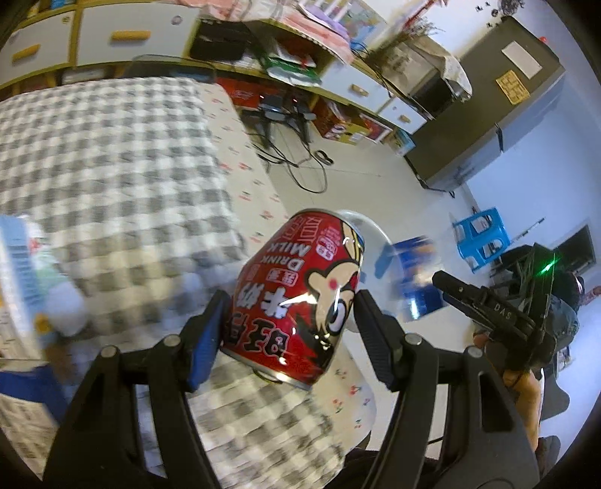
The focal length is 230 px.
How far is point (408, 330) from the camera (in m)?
0.757
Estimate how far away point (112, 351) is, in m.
0.056
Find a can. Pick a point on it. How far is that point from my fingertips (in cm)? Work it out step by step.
Where the fingertips would meet: at (290, 296), depth ≈ 13.1 cm
Can: at (297, 297), depth ≈ 8.8 cm
Ahead = object depth − fingertip depth = 8.8 − 13.1 = -4.3 cm
Right of the fingertips ≈ 0.3 cm
Down from the fingertips ≈ -1.1 cm
Distance = √(ahead² + right² + down²) = √((-4.3)² + 0.3² + (-1.1)²) = 4.4 cm
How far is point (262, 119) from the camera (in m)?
0.773
